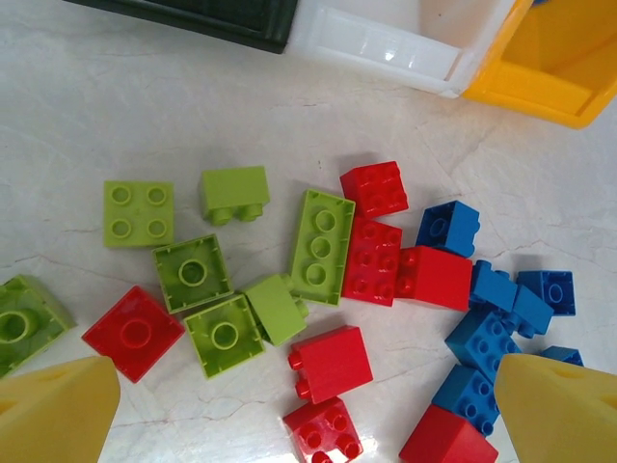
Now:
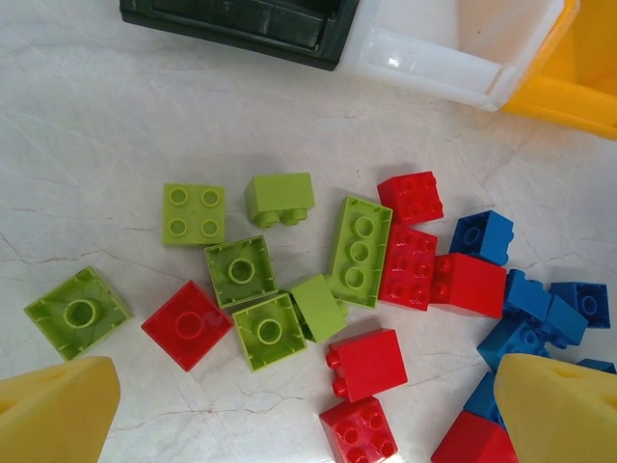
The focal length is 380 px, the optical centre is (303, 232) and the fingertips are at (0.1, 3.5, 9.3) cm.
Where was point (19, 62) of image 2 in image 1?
out of view
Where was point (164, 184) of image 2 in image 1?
[104, 182]
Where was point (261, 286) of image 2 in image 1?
[218, 287]
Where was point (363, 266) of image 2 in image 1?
[326, 262]
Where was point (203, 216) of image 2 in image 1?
[149, 215]
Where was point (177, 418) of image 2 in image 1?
[129, 430]
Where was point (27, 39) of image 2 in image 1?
out of view
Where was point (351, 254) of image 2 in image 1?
[312, 250]
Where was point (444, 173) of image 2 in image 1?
[410, 162]
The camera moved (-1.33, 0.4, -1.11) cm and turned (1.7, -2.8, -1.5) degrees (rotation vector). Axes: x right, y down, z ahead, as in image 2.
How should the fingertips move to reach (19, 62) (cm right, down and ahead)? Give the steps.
In image 1: out of view, so can't triangulate
Estimated depth: about 20.1 cm
Right of the camera: about -15.2 cm
Down from the camera: about -9.1 cm
From the fingertips = (right, down, depth) - fingertips = (-15.2, -9.1, 20.1) - (0.1, 3.5, 9.3) = (-15.3, -12.6, 10.8) cm
Would closing now pinch that exact spot? no
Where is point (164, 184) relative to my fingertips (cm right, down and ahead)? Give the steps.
In image 1: (104, 182)
Lens distortion: small
Without the rotation = (104, 182) rotated by (-1.7, 2.8, 1.5) degrees = (129, 190)
Shift in x = 129 - 164 = -35 px
Pixels from centre = 129 - 303 = -174 px
Depth = (focal length * move right - pixels from centre * move ahead) / shift = (380 * (-1.33) - (-174) * (-1.11)) / (-35) = (-505.4 - 193.14) / (-35) = -698.54 / (-35) = 20.0 cm
Right of the camera = (x - centre x) * depth / focal length = (164 - 303) * 20.0 / 380 = -7.3 cm
Down from the camera = (y - centre y) * depth / focal length = (184 - 232) * 20.0 / 380 = -2.5 cm
From the fingertips = (right, down, depth) - fingertips = (-7.3, -2.5, 20.0) - (0.1, 3.5, 9.3) = (-7.4, -6.0, 10.7) cm
Would closing now pinch that exact spot? no
